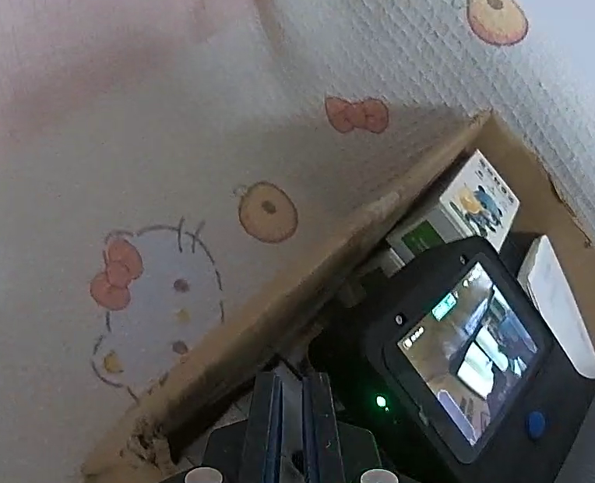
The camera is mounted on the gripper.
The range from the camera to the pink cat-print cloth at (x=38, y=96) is 32.8 cm.
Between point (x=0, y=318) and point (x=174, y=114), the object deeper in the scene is point (x=174, y=114).
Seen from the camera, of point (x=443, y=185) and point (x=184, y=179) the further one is point (x=184, y=179).
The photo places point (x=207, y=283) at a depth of 34.8 cm.
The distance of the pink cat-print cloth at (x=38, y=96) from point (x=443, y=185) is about 30.8 cm.
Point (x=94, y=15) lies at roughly 33.4 cm from the camera.
